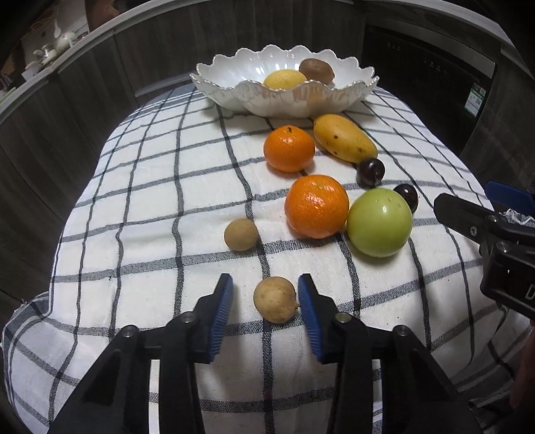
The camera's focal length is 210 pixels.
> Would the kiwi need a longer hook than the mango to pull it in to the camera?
Yes.
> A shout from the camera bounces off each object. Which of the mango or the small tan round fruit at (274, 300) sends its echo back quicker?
The small tan round fruit.
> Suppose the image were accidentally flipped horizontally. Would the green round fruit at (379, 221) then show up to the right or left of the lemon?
Left.
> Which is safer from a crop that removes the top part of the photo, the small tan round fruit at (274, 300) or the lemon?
The small tan round fruit.
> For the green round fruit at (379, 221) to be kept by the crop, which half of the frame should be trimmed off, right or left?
Left.
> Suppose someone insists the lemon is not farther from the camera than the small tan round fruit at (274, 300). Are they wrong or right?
Wrong.
